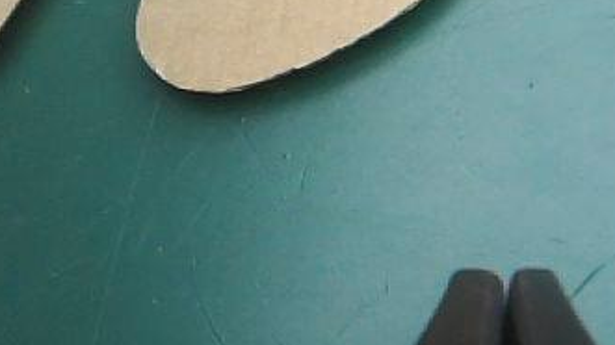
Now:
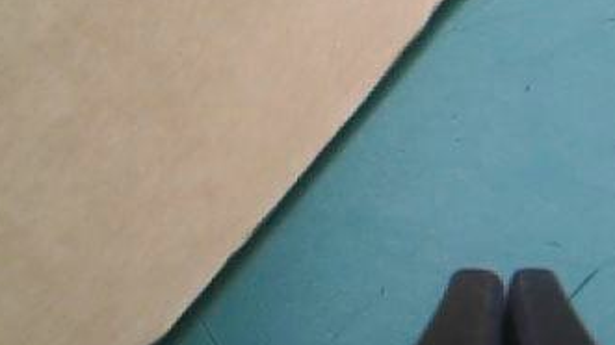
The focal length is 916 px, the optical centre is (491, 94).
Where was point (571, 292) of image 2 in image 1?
[572, 291]
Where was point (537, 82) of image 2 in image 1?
[540, 79]
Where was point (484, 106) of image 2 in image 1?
[486, 103]
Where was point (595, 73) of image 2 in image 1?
[598, 70]
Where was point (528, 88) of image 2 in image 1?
[531, 85]
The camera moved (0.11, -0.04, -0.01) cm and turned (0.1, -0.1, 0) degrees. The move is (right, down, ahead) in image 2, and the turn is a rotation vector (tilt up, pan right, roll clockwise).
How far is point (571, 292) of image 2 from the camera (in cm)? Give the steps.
Same point in image 1: (572, 291)
Lens distortion: small
Corrected for the turn = (572, 291) rotated by (-0.1, 0.1, 0) degrees = (574, 293)
Disparity in x = 574 - 571 = 3 px, too small to triangulate
Depth by eye ≈ 20.3 cm
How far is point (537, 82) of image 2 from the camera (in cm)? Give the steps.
Same point in image 1: (540, 79)
Lens distortion: small
Corrected for the turn = (540, 79) rotated by (-0.1, 0.1, 0) degrees = (542, 81)
Disparity in x = 542 - 537 = 5 px, too small to triangulate
Depth by eye ≈ 21.8 cm
